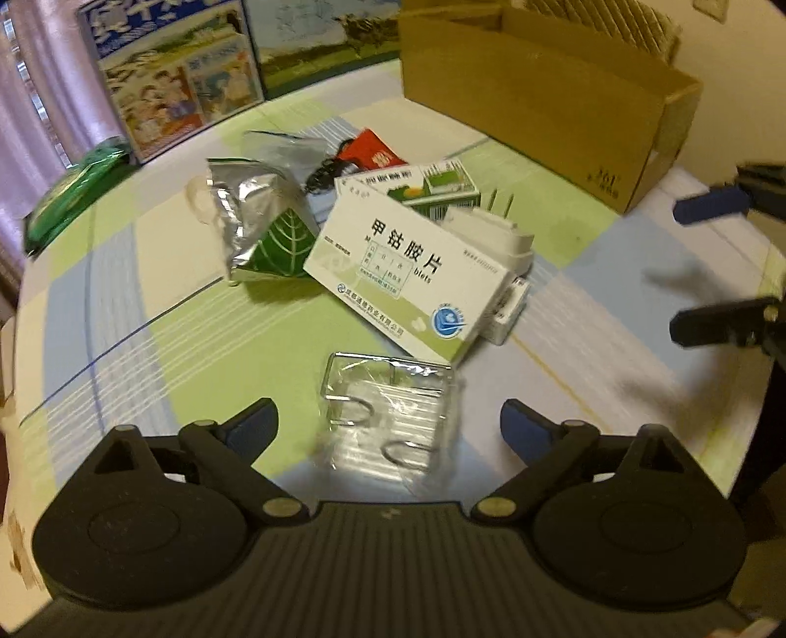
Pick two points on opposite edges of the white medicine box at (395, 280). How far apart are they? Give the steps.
True size ≈ 7.0 cm
Edges: (370, 323), (431, 221)
Size in the image = √((431 − 370)² + (323 − 221)²) = 119 px
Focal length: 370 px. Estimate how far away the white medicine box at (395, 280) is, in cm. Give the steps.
Distance = focal length × true size ÷ size in the image = 370 × 7.0 ÷ 119 = 21.8 cm
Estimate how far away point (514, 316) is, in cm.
22.4
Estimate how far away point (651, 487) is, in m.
0.055
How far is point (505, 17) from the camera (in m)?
0.415
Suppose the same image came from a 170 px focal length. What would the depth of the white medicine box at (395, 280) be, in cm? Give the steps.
Distance = focal length × true size ÷ size in the image = 170 × 7.0 ÷ 119 = 10.0 cm
